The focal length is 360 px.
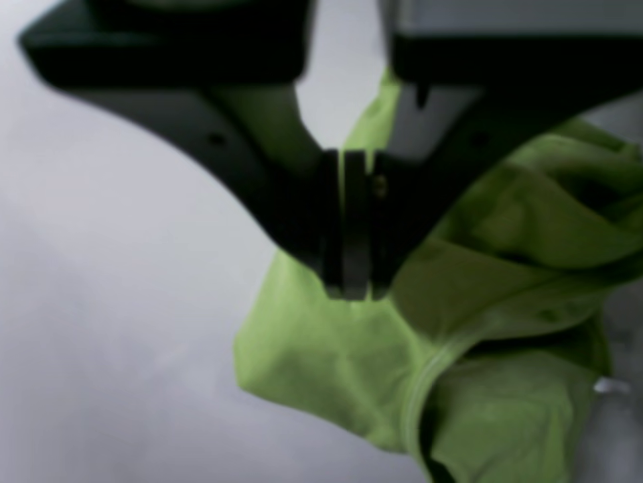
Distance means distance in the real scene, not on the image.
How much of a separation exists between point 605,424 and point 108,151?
1.285 ft

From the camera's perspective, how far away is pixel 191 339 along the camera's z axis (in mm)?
235

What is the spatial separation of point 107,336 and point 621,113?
338 mm

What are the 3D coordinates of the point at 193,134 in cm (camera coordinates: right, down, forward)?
(-1.9, -1.6, 5.6)

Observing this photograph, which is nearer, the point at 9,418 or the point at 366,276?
the point at 366,276

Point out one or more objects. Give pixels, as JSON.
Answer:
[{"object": "T-shirt", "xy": [333, 361]}]

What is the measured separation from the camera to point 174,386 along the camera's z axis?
24.3cm

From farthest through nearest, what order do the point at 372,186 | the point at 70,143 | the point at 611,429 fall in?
the point at 611,429 → the point at 70,143 → the point at 372,186

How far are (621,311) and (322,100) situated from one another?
0.820ft

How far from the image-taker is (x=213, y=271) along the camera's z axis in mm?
224

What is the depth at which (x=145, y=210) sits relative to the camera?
0.21 metres

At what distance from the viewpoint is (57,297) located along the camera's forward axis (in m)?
0.22

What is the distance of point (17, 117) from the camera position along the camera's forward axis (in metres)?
0.20

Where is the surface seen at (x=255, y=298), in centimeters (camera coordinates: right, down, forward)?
(-4.1, 3.6, 22.8)

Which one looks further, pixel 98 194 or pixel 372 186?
pixel 98 194

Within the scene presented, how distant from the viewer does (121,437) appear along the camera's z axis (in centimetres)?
25.1

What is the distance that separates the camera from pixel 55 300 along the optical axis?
225 millimetres

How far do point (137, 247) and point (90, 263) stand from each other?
2.8 cm
